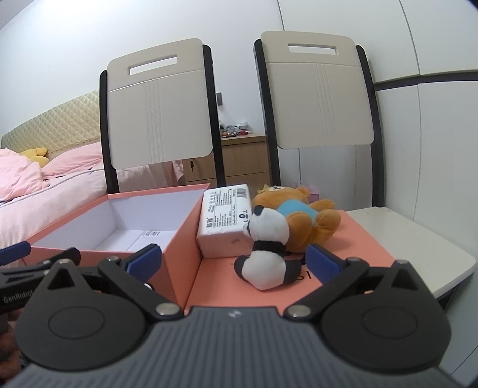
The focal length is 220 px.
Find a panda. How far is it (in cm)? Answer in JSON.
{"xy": [264, 248], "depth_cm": 26.6}
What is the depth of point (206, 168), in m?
0.997
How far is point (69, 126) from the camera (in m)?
1.204
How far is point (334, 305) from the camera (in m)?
0.055
